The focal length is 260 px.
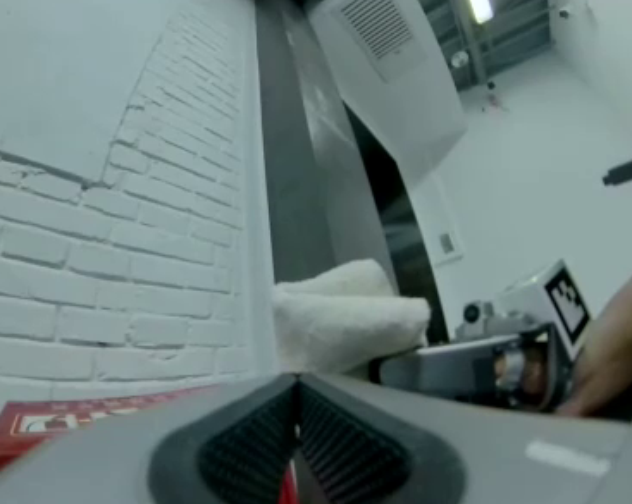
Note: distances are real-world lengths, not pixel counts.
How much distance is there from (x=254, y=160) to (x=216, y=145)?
139 millimetres

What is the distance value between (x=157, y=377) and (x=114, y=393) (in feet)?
0.285

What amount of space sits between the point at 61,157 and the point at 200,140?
41.3cm

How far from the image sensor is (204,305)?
1.819ft

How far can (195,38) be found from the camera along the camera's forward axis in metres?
0.851

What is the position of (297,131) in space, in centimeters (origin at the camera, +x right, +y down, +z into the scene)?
(-5.6, -39.2, 79.3)

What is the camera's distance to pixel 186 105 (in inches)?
27.79

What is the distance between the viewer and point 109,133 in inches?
18.52

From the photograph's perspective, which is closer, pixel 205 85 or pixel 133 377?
pixel 133 377

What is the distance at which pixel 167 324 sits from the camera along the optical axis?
1.541 feet

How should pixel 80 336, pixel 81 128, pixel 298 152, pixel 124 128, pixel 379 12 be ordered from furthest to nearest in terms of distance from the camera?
pixel 379 12, pixel 298 152, pixel 124 128, pixel 81 128, pixel 80 336

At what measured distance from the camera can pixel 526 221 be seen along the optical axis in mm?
2268

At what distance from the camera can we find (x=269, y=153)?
82.2 centimetres

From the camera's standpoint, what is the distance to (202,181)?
26.40 inches

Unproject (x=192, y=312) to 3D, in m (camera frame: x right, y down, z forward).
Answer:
(-0.271, 0.136, 0.524)

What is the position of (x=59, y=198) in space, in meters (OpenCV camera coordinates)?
(-0.487, -0.102, 0.352)

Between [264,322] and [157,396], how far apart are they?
30.7 cm

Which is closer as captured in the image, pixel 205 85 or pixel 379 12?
pixel 205 85

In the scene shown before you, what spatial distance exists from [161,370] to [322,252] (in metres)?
0.447

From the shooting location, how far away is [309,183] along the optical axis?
2.349 ft

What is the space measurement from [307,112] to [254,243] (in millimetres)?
489

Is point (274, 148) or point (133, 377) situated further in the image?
point (274, 148)

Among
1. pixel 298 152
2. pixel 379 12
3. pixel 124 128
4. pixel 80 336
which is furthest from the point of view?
pixel 379 12
